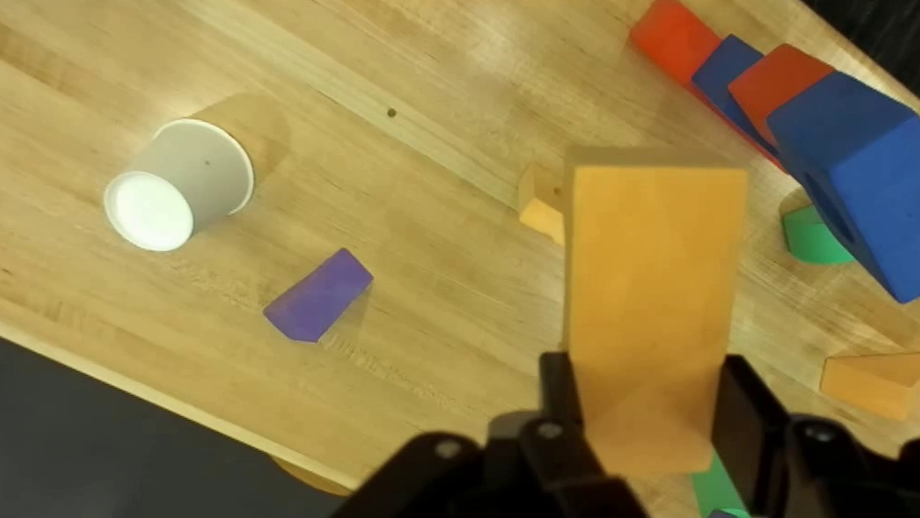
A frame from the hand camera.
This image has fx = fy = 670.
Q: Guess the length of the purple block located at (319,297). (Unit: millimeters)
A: 92 mm.
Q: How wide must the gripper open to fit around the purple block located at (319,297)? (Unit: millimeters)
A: 44 mm.
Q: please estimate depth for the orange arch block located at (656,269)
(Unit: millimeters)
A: 155 mm.
